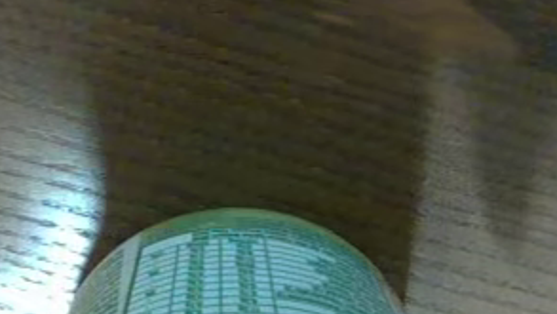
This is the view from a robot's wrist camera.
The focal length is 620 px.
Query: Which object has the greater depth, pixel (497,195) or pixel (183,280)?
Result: pixel (497,195)
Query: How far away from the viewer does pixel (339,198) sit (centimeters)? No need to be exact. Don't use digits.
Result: twelve centimetres
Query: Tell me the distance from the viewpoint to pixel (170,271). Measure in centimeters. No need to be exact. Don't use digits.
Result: nine centimetres
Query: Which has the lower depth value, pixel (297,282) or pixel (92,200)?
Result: pixel (297,282)
